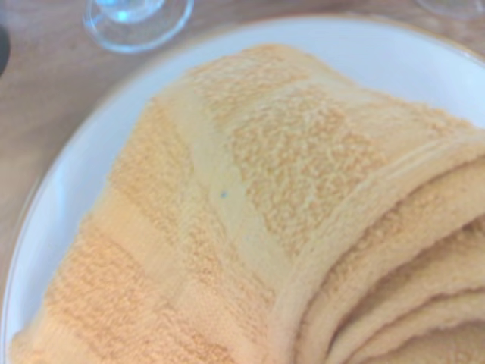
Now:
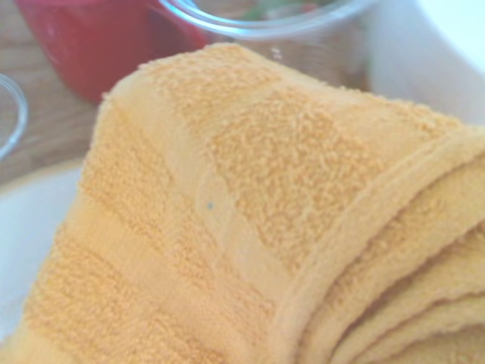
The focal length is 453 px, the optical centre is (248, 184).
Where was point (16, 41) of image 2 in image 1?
out of view
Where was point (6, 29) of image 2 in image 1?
out of view
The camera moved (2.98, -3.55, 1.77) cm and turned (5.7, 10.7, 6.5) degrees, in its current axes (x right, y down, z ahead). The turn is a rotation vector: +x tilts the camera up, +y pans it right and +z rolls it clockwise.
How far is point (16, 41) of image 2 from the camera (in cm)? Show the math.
Match in image 1: out of view, so can't triangulate
Depth by eye ≈ 27.0 cm
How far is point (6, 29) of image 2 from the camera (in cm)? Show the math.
Match in image 1: out of view, so can't triangulate
Depth by eye ≈ 27.4 cm
